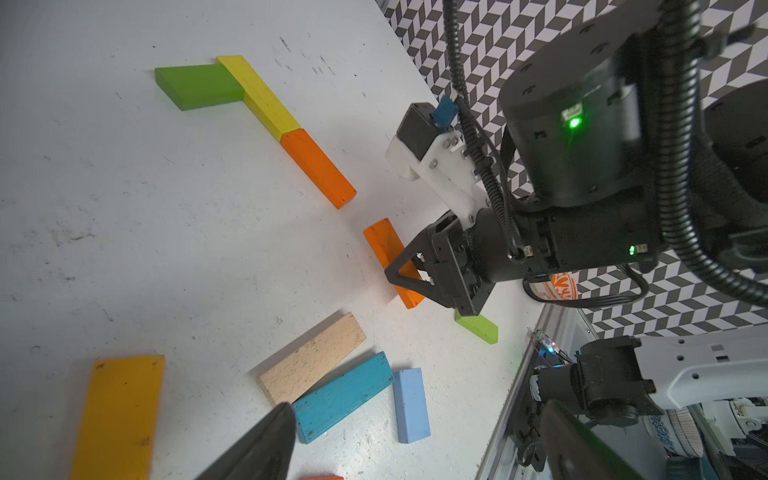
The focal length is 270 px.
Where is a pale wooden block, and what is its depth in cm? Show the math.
Position in the image: (297, 372)
Edge pixels: (301, 345), (324, 375)
Size in the image = sqrt((324 - 301)^2 + (375 - 345)^2) = 38 px
Real size: about 3.0 cm
Distance = focal length * real size / size in the image = 270 * 3.0 / 38 = 21.3 cm
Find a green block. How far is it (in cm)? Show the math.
Position in the image: (198, 85)
Edge pixels: (198, 65), (201, 107)
Size in the image = sqrt((201 - 198)^2 + (107 - 65)^2) = 42 px
Real size: about 3.9 cm
Distance = focal length * real size / size in the image = 270 * 3.9 / 42 = 25.1 cm
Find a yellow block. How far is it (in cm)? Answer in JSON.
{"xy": [116, 439], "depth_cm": 14.4}
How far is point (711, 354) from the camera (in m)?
0.255
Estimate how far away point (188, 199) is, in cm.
21.9
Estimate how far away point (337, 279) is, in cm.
27.8
